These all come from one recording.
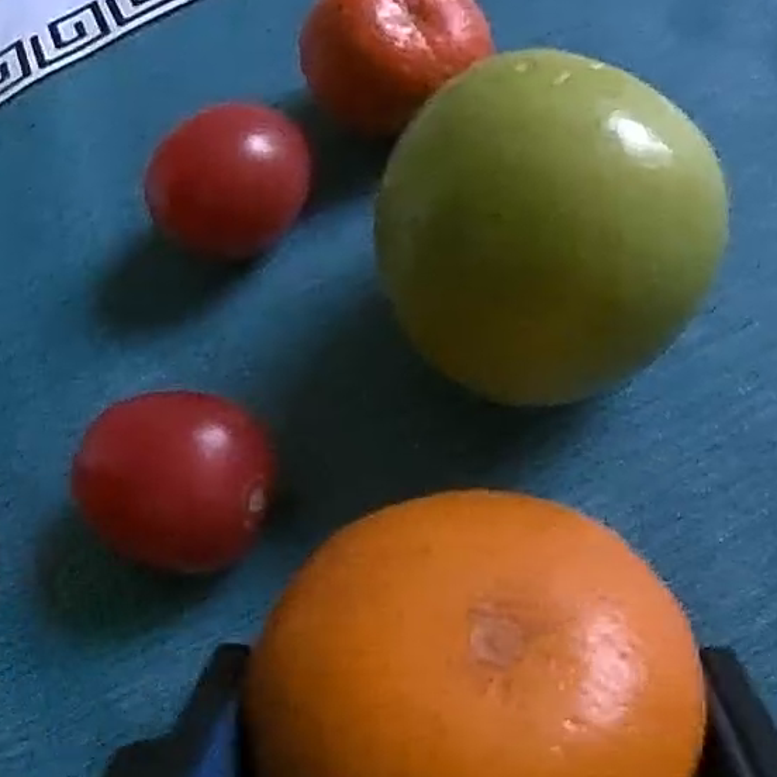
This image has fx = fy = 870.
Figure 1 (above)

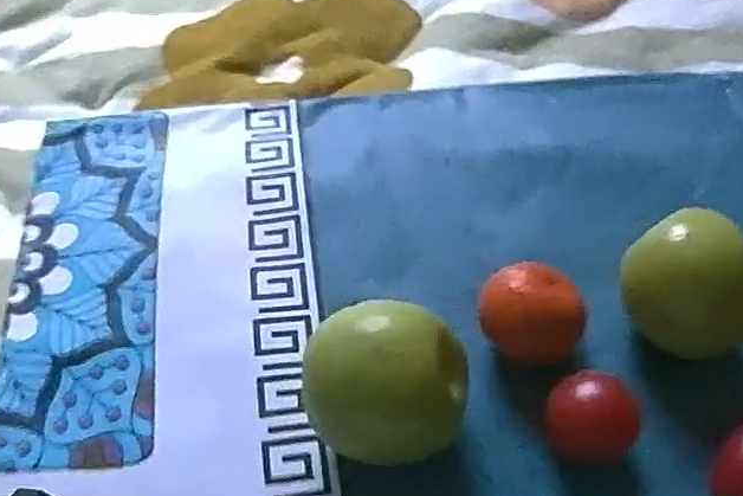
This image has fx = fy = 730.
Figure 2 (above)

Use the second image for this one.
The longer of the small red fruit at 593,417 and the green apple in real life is the green apple.
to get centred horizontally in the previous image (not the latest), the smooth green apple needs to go left.
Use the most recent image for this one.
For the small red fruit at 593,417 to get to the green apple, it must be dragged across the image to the left.
